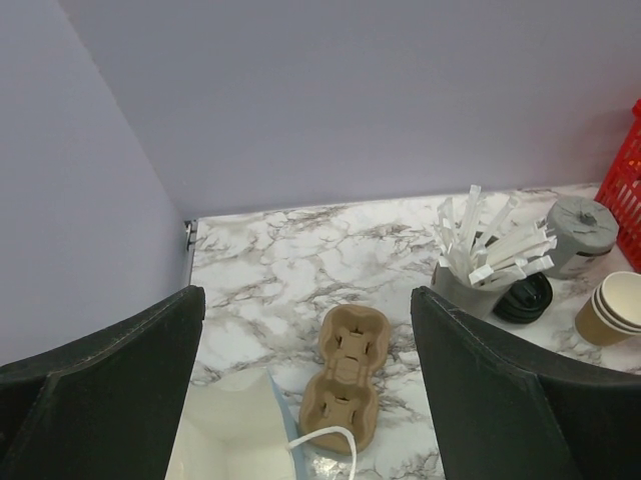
Query: Is the spot at <572, 344> nearer to the camera than the spot at <71, 258>, or the other way round?
Result: spot at <71, 258>
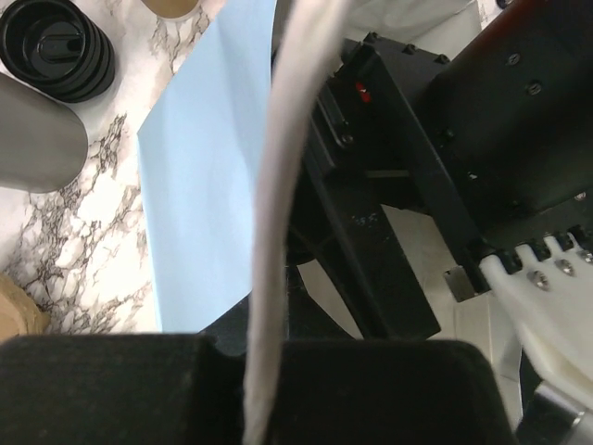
Query: Is the spot at <566, 55> nearer to the camera than the spot at <0, 193>, or the other way round?
Result: spot at <566, 55>
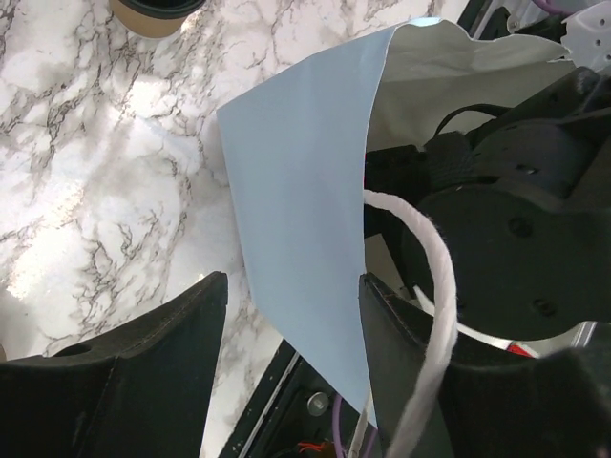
Query: Is the spot at <194, 194> nearer to the camera than the spot at <383, 176>, or the other way round?
Result: spot at <383, 176>
